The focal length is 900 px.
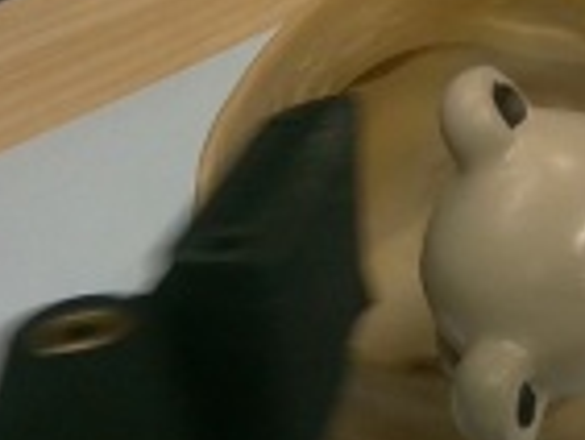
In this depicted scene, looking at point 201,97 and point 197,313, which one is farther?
point 201,97

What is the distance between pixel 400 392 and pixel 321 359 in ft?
0.051

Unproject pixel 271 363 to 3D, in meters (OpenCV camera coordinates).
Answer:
(-0.001, 0.011, 0.076)

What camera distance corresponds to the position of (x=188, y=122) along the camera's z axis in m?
0.246

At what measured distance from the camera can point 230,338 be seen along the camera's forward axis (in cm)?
7.5

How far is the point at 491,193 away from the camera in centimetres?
6.9

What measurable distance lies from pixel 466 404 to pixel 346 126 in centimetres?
3.7

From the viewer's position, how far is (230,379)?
0.077 m

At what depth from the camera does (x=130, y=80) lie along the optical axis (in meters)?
0.293

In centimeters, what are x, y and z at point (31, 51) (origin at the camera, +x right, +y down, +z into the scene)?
(-8.2, -5.5, 31.4)

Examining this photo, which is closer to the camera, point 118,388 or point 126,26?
point 118,388

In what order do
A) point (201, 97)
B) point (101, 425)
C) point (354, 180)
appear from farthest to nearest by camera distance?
1. point (201, 97)
2. point (354, 180)
3. point (101, 425)

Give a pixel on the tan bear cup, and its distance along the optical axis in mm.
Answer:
[479, 259], 68 mm

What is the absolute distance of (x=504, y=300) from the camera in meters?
0.067

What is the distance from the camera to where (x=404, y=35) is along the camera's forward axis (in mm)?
145

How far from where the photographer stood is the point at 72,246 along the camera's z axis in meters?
0.231
